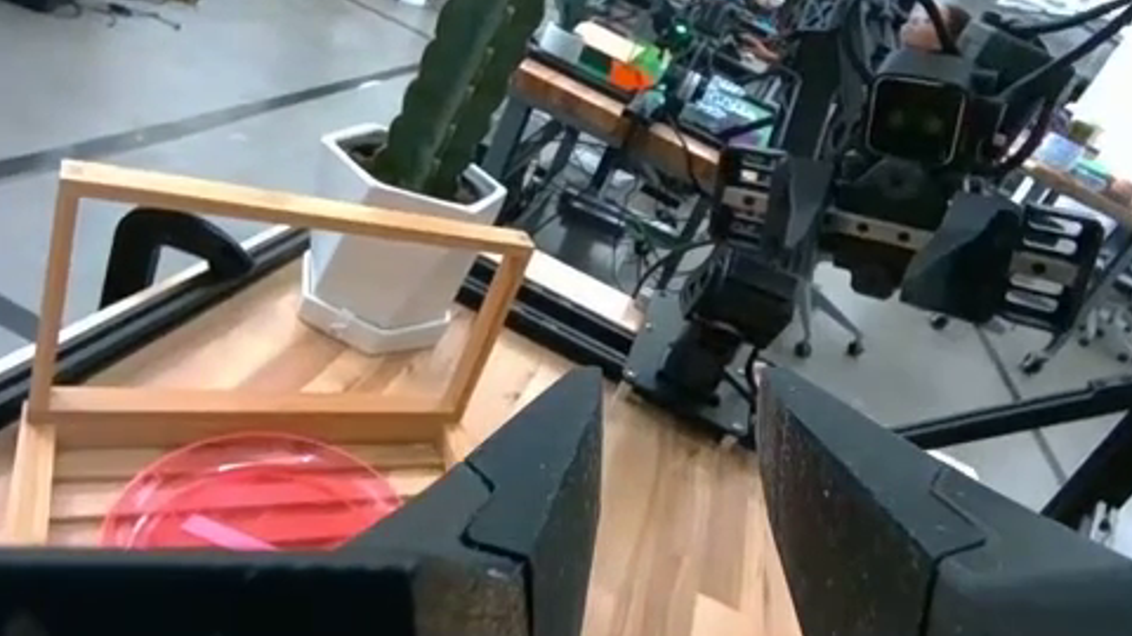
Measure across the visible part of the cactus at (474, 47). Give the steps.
Physical span ≈ 6.2 cm
Endpoints: (435, 30), (515, 66)
Apparent span = √((515 - 435)² + (66 - 30)²) = 88 px
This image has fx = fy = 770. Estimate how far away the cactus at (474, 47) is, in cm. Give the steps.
Depth = focal length × physical span / apparent span = 770 × 6.2 / 88 = 54.2 cm
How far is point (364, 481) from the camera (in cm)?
49.2
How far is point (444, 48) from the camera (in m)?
0.559
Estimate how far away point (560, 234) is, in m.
2.816
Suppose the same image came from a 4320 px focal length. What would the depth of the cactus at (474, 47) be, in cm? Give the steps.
Depth = focal length × physical span / apparent span = 4320 × 6.2 / 88 = 304.4 cm
